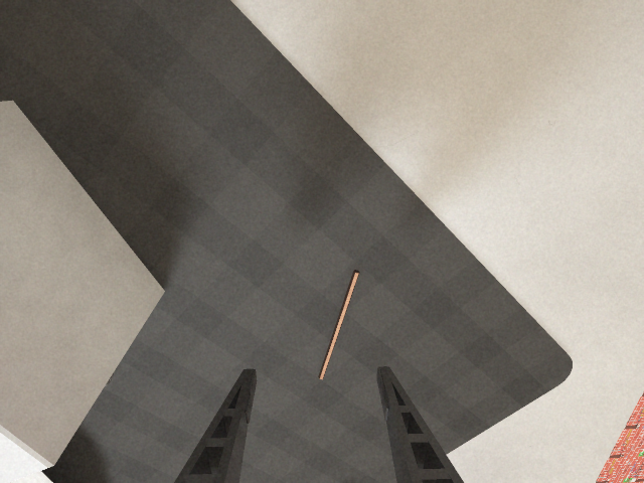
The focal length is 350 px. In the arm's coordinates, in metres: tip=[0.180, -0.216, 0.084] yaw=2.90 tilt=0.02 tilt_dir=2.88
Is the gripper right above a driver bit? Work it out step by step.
Driver bit: pixel (339, 323)
Spot straight below the gripper: (313, 284)
Gap right in the image ≈ 0.013 m
Gap up in the image ≈ -0.023 m
Image right, in the arm's axes = (cos(yaw), sin(yaw)) = (cos(2.90), sin(2.90)) = (-0.971, 0.239)
Image up, in the arm's axes = (-sin(yaw), cos(yaw)) = (-0.239, -0.971)
Move = gap right × image right + gap up × image up = 0.013 × (-0.971, 0.239) + (-0.023) × (-0.239, -0.971) = (-0.007, 0.025) m
New position = tip + move = (0.180, -0.216) + (-0.007, 0.025) = (0.173, -0.191) m
Length of the move = √((-0.007)² + 0.025²) = 0.026 m
Lined up (within 0.02 m)? 0.026 ≥ 0.02, so no
